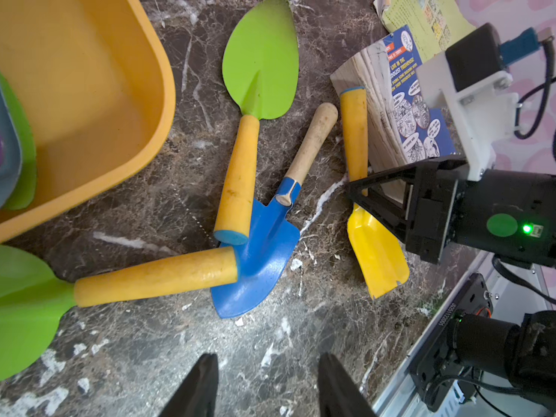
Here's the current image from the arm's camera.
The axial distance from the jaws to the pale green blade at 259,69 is 198 mm.
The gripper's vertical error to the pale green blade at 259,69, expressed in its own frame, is 102 mm up.
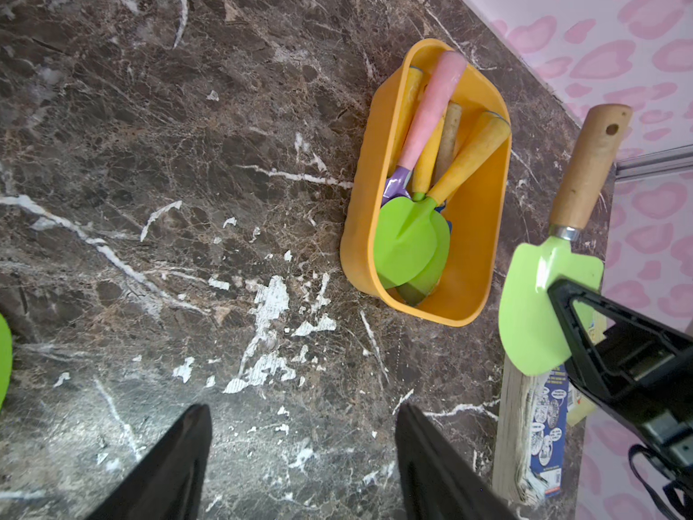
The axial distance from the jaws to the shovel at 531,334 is 119 mm.
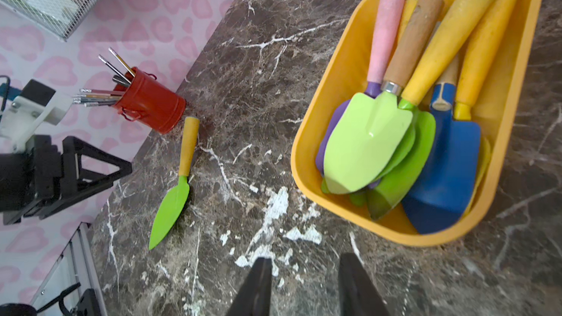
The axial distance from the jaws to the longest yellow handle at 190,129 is 343 mm.
